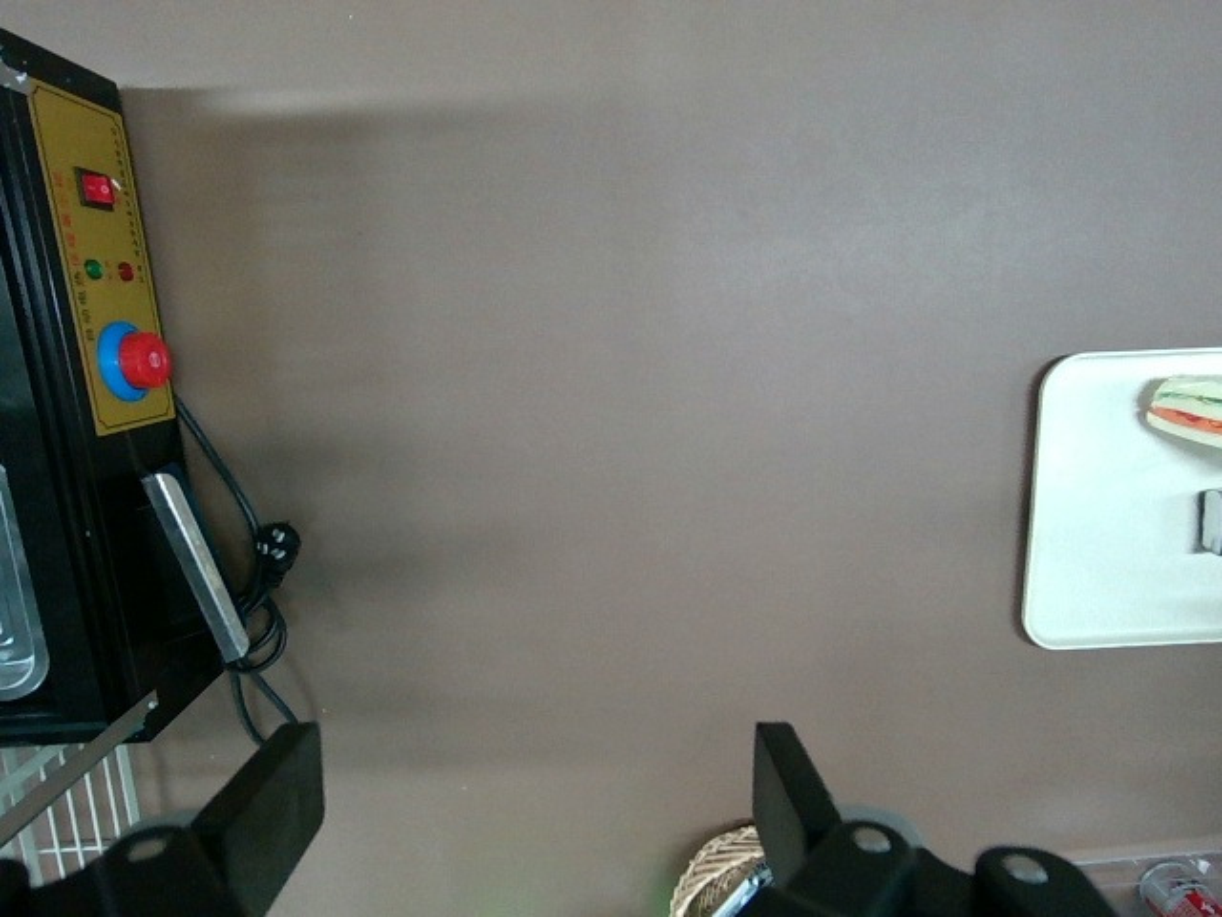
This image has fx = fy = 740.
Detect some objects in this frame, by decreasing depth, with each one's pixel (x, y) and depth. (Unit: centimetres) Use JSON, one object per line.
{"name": "white wire rack", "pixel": [102, 805], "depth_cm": 65.4}
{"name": "wicker basket", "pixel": [726, 870], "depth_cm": 64.5}
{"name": "white tray", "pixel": [1116, 556], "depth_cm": 63.1}
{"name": "gray metal object", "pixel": [172, 509], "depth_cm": 52.1}
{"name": "black control box", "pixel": [98, 610], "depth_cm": 47.4}
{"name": "gray metal object", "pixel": [23, 652], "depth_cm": 47.0}
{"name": "gray metal object", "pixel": [71, 768], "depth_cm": 44.4}

